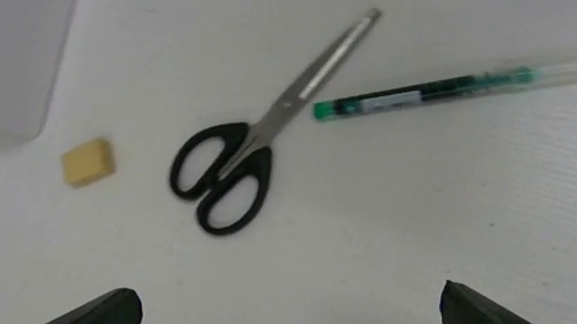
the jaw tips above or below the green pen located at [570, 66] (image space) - below
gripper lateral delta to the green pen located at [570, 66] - right 5 inches
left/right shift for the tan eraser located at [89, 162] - left 5 inches
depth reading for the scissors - 12 inches
